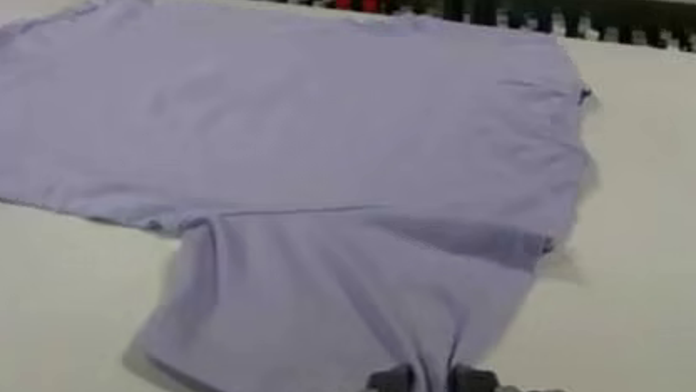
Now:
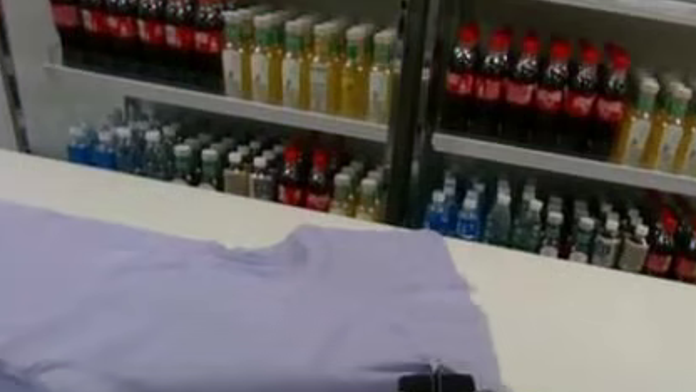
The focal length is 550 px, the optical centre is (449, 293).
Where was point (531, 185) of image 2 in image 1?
[586, 17]
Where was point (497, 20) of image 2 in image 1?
out of view
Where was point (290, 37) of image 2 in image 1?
out of view
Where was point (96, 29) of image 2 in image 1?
out of view
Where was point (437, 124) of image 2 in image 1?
out of view
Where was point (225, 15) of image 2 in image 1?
out of view
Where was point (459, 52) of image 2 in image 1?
out of view
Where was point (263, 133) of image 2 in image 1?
out of view
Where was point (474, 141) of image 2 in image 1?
out of view
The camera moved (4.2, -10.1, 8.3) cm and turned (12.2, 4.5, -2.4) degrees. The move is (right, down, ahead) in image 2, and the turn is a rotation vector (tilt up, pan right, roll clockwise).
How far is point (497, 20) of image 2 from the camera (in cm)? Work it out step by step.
In image 1: out of view, so can't triangulate
Depth ≈ 146.2 cm
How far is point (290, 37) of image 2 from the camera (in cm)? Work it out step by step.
In image 1: out of view, so can't triangulate
Depth ≈ 128.3 cm
